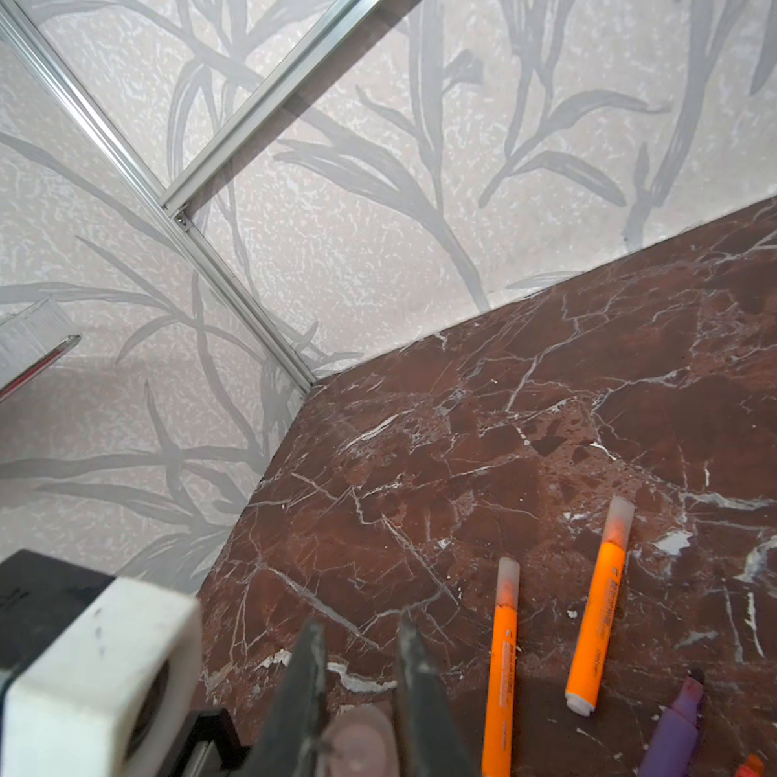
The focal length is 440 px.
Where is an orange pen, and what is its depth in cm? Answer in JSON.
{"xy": [609, 568], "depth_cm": 28.5}
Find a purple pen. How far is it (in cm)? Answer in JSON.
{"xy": [674, 740], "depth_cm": 21.2}
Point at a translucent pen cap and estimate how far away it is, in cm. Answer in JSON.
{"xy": [509, 570], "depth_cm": 32.7}
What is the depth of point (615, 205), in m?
0.54
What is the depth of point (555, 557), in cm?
32.5
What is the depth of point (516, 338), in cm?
54.9
